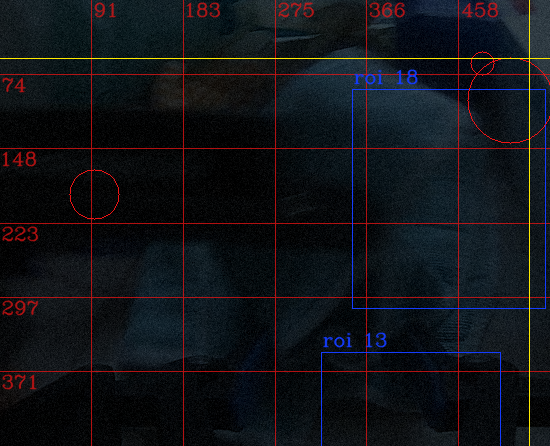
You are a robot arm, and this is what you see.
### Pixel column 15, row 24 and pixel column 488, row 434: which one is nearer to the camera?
pixel column 488, row 434

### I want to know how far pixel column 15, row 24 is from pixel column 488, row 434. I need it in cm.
26.6

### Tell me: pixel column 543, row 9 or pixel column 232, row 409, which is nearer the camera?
pixel column 232, row 409

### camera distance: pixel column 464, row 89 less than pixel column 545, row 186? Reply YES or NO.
NO

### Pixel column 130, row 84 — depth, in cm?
25.8

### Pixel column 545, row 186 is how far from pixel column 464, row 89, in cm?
10.7

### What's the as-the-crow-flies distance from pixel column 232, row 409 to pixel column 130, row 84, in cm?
21.3

